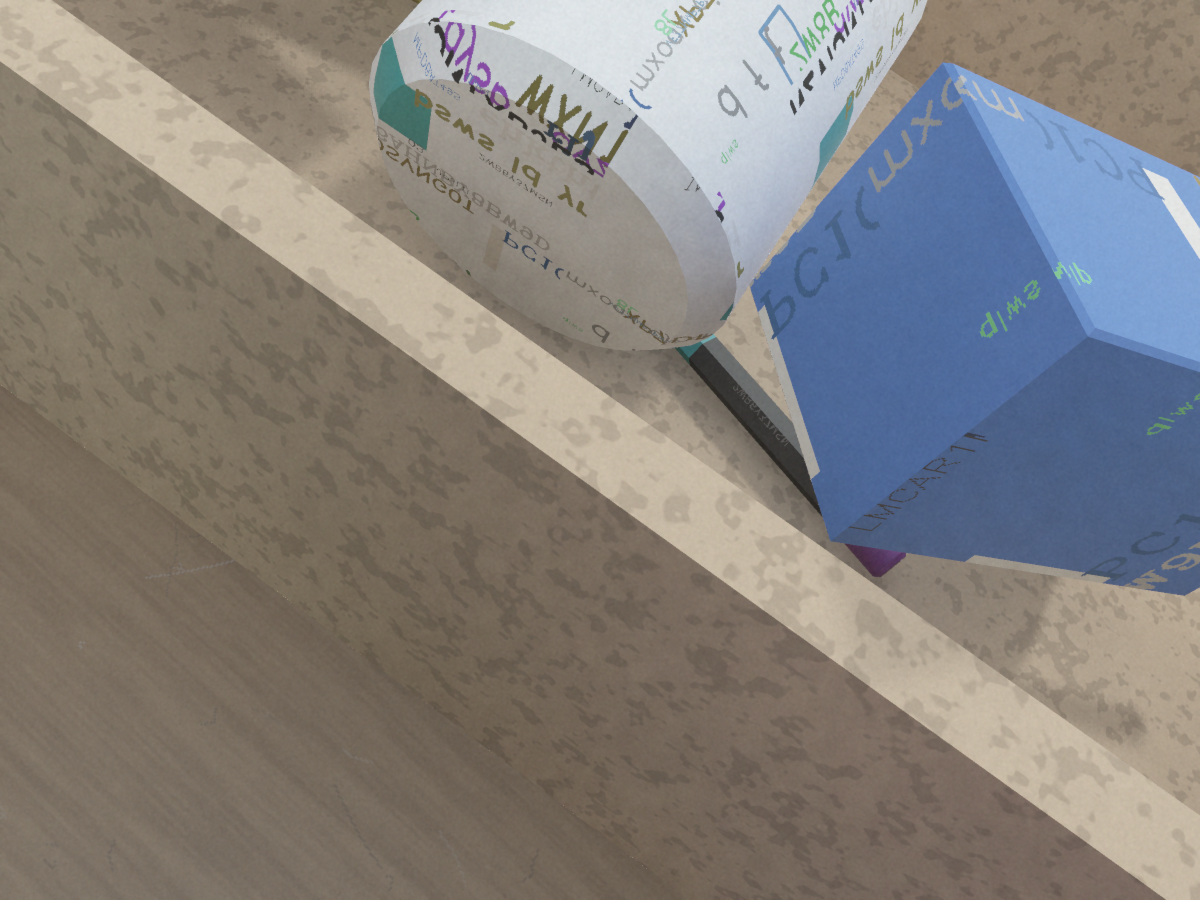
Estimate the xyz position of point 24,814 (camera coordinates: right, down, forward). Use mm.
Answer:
(-80, 51, 153)

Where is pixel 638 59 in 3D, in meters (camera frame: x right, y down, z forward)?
(0.006, -0.058, 0.164)

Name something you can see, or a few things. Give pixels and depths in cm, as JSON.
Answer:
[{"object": "box", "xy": [999, 343], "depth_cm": 13.1}]

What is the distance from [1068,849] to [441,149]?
0.464ft

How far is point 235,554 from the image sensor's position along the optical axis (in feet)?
0.60

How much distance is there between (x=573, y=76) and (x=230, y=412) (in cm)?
6.9

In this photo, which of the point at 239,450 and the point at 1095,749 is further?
the point at 239,450

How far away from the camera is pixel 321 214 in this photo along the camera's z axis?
0.428 ft

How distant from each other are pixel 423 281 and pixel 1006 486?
8.1cm

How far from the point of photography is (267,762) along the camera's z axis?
167 millimetres

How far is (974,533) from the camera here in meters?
0.16

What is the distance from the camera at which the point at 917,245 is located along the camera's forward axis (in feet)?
0.48

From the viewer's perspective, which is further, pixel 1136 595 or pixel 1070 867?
pixel 1136 595

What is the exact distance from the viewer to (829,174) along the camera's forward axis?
0.959ft

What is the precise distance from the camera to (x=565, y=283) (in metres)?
0.20

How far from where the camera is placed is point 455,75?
169mm

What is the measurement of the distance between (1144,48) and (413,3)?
19.4cm

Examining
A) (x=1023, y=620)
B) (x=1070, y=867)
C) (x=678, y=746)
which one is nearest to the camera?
(x=1070, y=867)
